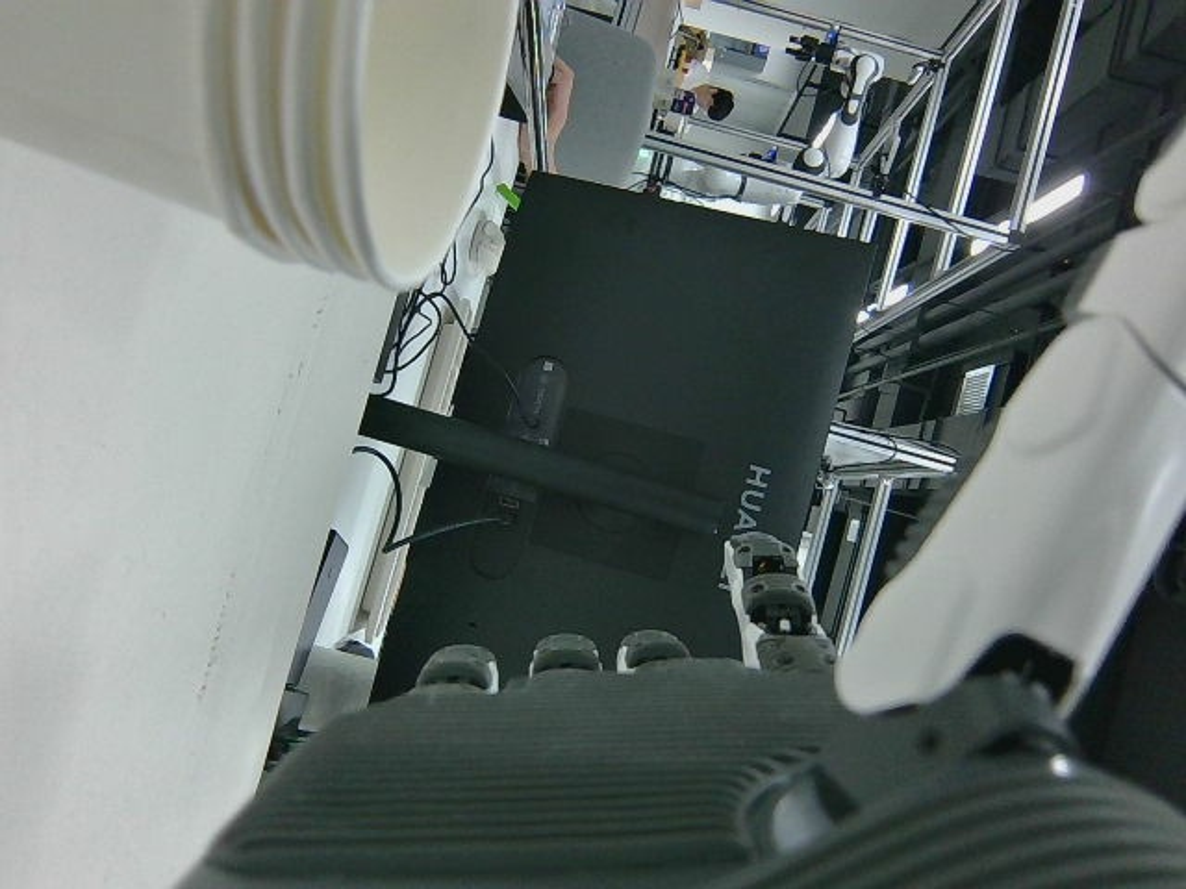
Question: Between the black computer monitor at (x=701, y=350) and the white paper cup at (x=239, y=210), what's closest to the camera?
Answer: The white paper cup.

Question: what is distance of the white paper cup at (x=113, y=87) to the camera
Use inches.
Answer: 4.6 inches.

